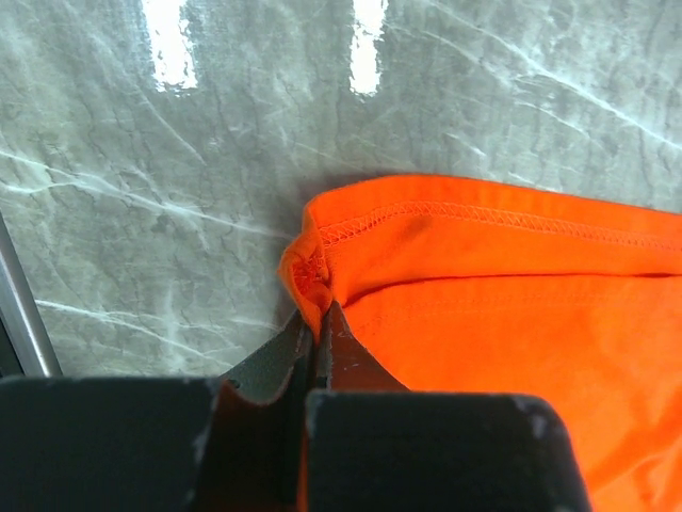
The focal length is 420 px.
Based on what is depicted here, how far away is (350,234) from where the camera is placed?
16.2 cm

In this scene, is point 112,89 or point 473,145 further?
point 473,145

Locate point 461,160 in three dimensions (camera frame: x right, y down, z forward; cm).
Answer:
(4.8, -3.9, 16.4)

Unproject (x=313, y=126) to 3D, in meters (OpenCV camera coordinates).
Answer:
(-0.009, -0.048, 0.150)

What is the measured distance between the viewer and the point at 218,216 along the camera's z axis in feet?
0.528

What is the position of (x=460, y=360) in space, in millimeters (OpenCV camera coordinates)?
(60, 50, 207)

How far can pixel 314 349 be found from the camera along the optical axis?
0.102 m

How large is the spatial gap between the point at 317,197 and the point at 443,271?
2.61 inches

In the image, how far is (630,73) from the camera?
156mm

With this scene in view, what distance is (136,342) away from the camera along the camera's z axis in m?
0.184

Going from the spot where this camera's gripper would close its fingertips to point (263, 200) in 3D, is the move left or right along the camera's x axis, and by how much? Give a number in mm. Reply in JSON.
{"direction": "left", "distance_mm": 23}

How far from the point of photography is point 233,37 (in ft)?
0.439

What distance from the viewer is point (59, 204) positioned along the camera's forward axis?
0.151m

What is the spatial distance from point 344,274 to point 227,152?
0.212ft

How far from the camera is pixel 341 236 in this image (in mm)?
161

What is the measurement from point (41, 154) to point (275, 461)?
0.466 ft

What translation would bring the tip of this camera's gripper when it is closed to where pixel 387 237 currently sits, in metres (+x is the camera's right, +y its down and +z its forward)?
(0.025, -0.026, 0.018)

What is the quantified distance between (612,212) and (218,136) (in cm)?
16.9

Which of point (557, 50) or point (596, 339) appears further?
point (596, 339)

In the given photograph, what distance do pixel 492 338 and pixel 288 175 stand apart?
0.126 meters

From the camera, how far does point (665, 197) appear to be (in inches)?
7.25

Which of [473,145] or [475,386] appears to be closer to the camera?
[473,145]

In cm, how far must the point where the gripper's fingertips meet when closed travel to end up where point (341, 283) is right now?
2.3

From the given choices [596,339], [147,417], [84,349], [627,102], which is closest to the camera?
[147,417]

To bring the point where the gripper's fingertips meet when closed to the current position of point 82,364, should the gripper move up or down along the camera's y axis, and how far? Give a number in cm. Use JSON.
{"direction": "down", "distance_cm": 3.0}

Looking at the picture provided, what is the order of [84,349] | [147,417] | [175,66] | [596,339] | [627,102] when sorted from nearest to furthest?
[147,417] → [175,66] → [627,102] → [84,349] → [596,339]

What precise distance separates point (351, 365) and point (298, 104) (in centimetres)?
9.8
